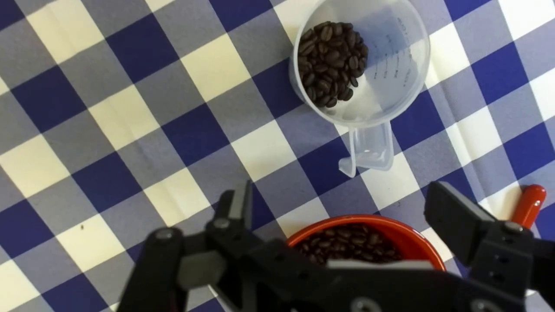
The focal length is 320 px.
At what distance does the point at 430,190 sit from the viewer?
156 mm

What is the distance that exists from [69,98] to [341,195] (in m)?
0.240

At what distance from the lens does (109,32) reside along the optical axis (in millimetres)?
249

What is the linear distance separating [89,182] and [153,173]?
0.172 ft

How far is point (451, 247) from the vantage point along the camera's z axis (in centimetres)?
13.7

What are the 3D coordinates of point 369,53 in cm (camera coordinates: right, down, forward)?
(7.4, -8.3, 25.7)

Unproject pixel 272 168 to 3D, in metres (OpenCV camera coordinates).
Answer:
(-0.004, 0.011, 0.278)

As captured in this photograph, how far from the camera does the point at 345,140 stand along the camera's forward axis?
281 millimetres

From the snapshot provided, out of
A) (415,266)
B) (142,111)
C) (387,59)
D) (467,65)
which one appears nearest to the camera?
(415,266)

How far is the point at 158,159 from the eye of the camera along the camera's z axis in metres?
0.267

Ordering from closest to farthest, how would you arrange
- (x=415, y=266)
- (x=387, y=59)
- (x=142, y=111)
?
(x=415, y=266), (x=387, y=59), (x=142, y=111)

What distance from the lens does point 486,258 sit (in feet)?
0.308

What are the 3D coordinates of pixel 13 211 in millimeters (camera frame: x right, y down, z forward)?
(-218, 46, 263)

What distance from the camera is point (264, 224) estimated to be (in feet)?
0.937

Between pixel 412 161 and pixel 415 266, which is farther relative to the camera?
pixel 412 161

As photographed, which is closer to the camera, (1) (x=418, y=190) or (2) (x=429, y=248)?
(2) (x=429, y=248)

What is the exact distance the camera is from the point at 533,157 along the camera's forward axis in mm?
302

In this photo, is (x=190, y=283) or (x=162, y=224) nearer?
(x=190, y=283)

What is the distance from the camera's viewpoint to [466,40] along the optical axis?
279 millimetres

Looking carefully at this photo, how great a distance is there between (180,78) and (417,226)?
252 mm

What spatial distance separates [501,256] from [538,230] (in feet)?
0.968

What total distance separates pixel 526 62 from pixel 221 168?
28.8 centimetres

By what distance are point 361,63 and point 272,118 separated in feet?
0.282
